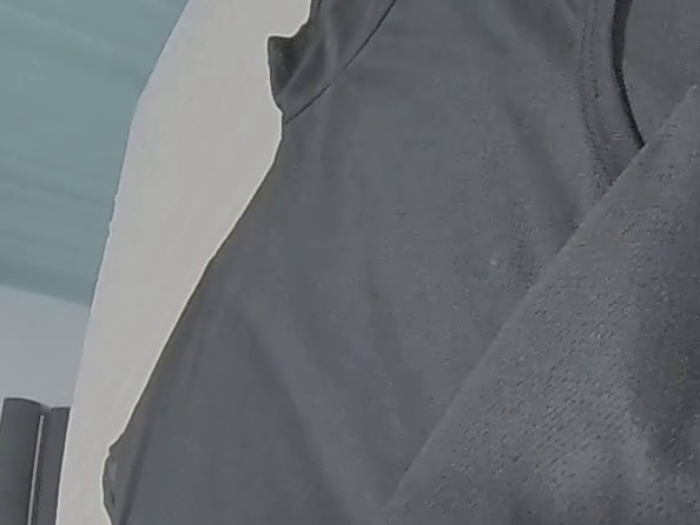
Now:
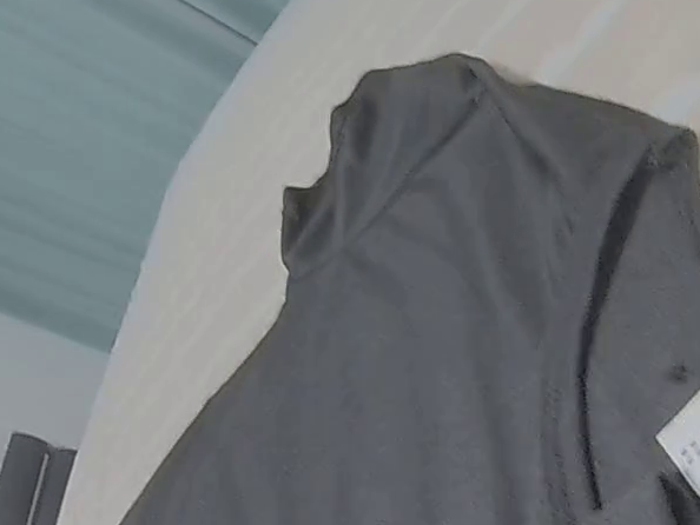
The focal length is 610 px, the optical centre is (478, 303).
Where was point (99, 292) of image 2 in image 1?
[78, 245]
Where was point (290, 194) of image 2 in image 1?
[275, 45]
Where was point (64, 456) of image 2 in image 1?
[59, 413]
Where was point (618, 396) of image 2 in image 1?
[655, 79]
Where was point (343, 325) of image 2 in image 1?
[350, 132]
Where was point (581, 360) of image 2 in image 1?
[613, 57]
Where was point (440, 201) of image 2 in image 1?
out of view
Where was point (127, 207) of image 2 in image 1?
[95, 153]
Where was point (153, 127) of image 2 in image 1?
[112, 66]
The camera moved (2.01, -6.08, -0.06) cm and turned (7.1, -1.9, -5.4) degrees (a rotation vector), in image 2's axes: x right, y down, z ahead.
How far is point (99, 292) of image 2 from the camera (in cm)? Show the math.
In image 1: (78, 245)
Lens distortion: too large to triangulate
Depth ≈ 221.4 cm
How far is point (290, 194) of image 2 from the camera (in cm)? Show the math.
In image 1: (275, 45)
Lens distortion: too large to triangulate
Depth ≈ 39.1 cm
